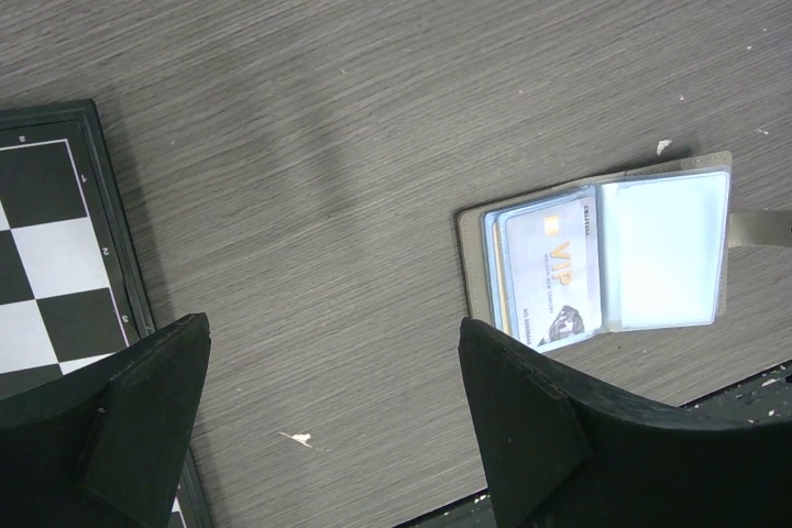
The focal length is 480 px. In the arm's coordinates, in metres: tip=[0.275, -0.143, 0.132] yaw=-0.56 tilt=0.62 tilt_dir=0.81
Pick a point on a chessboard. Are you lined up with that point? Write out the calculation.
Chessboard: pixel (12, 297)
Spot straight below the gripper: (303, 242)
Error right in the picture ≈ -0.143 m
Error up in the picture ≈ -0.019 m
Picture right, in the arm's axes = (cos(yaw), sin(yaw)) = (cos(-0.56), sin(-0.56)) = (0.847, -0.531)
Picture up, in the arm's axes = (-sin(yaw), cos(yaw)) = (0.531, 0.847)
Move = error right × picture right + error up × picture up = -0.143 × (0.847, -0.531) + (-0.019) × (0.531, 0.847) = (-0.131, 0.060) m
Goal = tip + move = (0.275, -0.143) + (-0.131, 0.060) = (0.144, -0.083) m
Distance to move = √((-0.131)² + 0.060²) = 0.144 m
Lined up (within 0.02 m)? 0.144 ≥ 0.02, so no
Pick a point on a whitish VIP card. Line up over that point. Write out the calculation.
Whitish VIP card: pixel (552, 277)
Spot straight below the gripper: (303, 242)
Error right in the picture ≈ 0.145 m
Error up in the picture ≈ -0.024 m
Picture right, in the arm's axes = (cos(yaw), sin(yaw)) = (cos(-0.56), sin(-0.56)) = (0.847, -0.531)
Picture up, in the arm's axes = (-sin(yaw), cos(yaw)) = (0.531, 0.847)
Move = error right × picture right + error up × picture up = 0.145 × (0.847, -0.531) + (-0.024) × (0.531, 0.847) = (0.110, -0.097) m
Goal = tip + move = (0.275, -0.143) + (0.110, -0.097) = (0.385, -0.240) m
Distance to move = √(0.110² + (-0.097)²) = 0.147 m
Lined up to begin with (within 0.02 m)? 0.147 ≥ 0.02, so no
